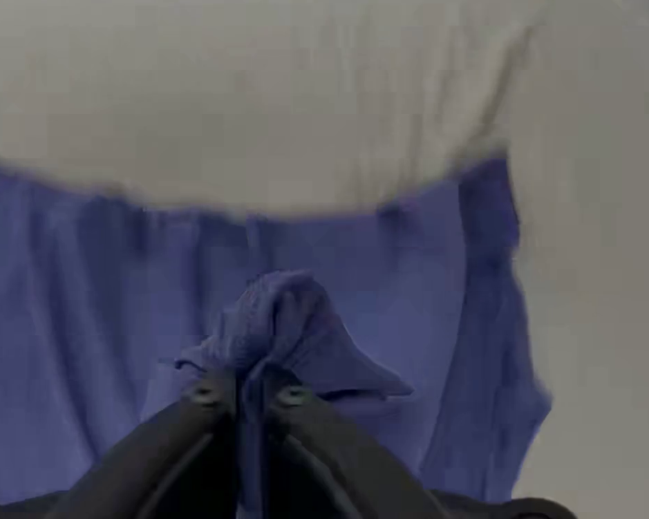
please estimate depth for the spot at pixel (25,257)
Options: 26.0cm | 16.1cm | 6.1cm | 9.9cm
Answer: 26.0cm
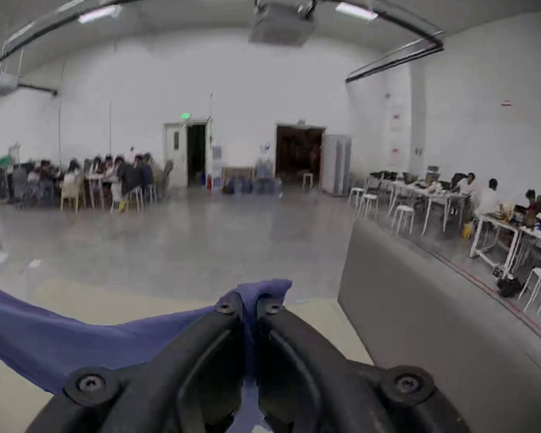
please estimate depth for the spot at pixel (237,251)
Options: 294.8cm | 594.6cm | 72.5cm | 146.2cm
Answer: 294.8cm
